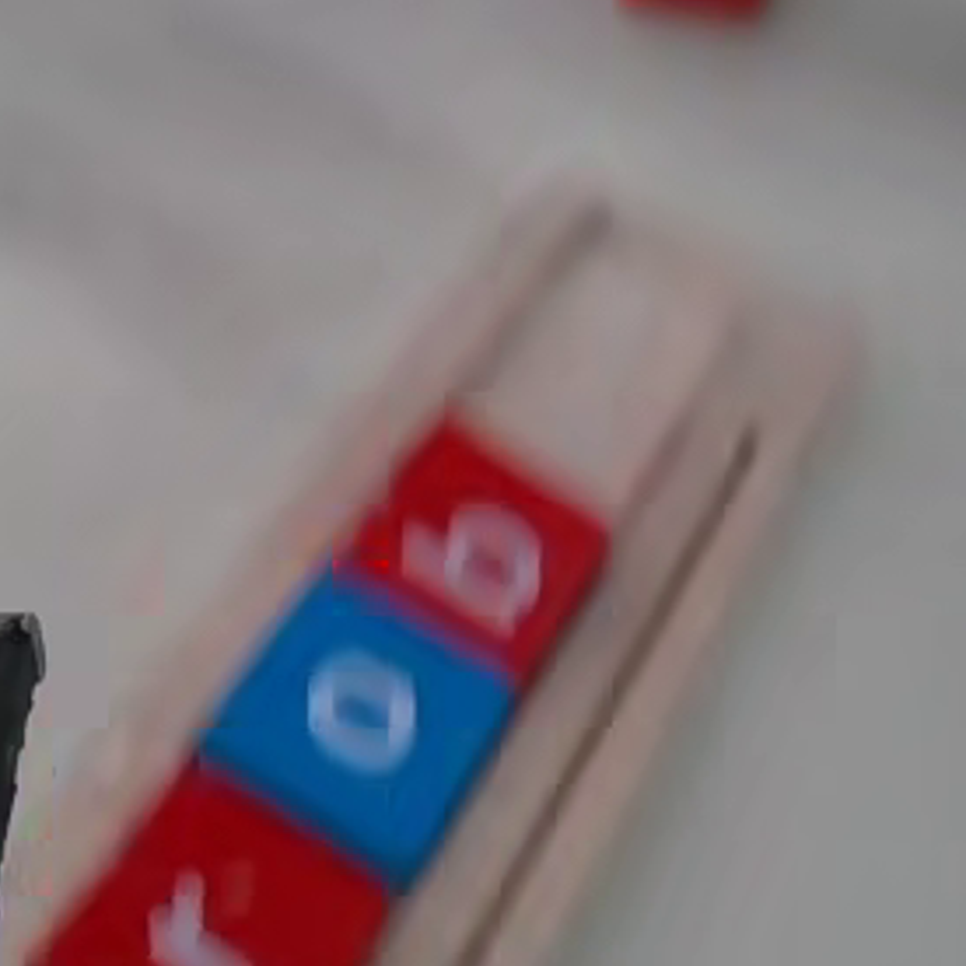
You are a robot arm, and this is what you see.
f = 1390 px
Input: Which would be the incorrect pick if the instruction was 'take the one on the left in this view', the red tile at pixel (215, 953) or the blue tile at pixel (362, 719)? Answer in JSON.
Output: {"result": "the blue tile"}
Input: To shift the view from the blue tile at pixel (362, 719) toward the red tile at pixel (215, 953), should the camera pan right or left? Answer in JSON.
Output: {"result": "left"}
